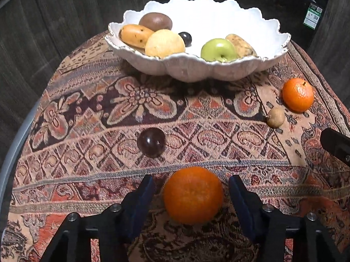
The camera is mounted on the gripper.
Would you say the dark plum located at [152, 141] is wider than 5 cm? Nope.
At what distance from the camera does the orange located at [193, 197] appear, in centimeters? 10.0
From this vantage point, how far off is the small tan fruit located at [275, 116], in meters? 0.156
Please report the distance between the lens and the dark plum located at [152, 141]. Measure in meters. 0.138
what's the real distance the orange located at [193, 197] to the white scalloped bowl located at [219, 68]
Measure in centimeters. 11.7
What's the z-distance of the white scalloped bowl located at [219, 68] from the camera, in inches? 5.5
